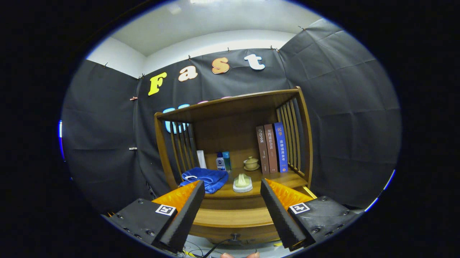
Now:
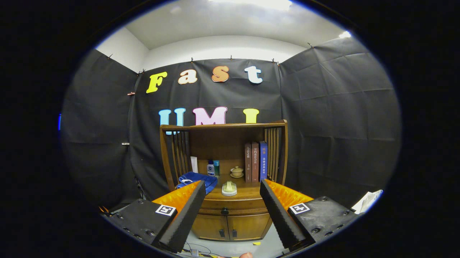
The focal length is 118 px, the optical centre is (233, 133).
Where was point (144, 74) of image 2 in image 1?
[144, 78]
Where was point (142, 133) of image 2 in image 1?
[148, 135]
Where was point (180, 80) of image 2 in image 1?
[181, 78]
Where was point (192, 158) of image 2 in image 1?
[199, 152]
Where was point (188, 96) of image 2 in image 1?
[191, 91]
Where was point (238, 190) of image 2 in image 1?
[254, 184]
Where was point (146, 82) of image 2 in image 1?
[147, 85]
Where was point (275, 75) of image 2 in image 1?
[277, 60]
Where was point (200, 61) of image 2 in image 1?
[198, 57]
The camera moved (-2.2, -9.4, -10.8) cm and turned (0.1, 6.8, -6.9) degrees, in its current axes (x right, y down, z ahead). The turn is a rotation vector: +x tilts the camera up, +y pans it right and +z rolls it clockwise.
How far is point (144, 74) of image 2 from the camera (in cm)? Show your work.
In image 1: (144, 78)
Lens distortion: too large to triangulate
Estimated depth: about 111.8 cm
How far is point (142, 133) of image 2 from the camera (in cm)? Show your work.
In image 1: (148, 135)
Lens distortion: too large to triangulate
Estimated depth: about 108.4 cm
